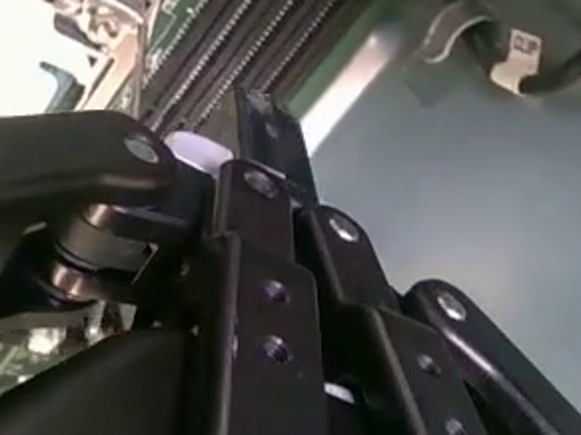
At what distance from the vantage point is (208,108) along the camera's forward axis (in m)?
0.214

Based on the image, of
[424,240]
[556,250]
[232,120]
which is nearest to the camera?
[232,120]

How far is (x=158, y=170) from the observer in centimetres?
10.7

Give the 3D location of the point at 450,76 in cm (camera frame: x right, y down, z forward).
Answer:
(4.1, -3.6, 20.4)

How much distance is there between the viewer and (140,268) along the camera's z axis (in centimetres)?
10.9

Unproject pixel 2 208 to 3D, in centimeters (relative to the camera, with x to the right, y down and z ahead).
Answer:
(-3.3, -0.1, 8.7)

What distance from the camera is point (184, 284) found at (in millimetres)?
103

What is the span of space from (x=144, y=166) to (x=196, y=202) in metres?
0.013

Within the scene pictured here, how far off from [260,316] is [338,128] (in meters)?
0.146

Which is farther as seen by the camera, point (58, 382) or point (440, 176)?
point (440, 176)

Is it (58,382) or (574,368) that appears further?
(574,368)

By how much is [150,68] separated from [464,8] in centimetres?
8.0

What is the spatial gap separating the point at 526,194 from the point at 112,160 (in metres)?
0.107

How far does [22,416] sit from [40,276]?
3.5 cm

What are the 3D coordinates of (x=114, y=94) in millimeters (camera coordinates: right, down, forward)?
(-45, -31, 198)

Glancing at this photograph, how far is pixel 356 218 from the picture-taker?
21.3cm

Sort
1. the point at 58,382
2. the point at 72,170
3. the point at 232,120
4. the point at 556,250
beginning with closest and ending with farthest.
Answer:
the point at 58,382, the point at 72,170, the point at 232,120, the point at 556,250

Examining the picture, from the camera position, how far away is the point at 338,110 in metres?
0.228

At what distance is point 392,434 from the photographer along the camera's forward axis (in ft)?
0.279

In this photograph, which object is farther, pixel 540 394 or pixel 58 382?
pixel 540 394

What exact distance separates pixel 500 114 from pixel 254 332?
0.404ft

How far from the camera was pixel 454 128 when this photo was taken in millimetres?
199

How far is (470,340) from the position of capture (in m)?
0.112
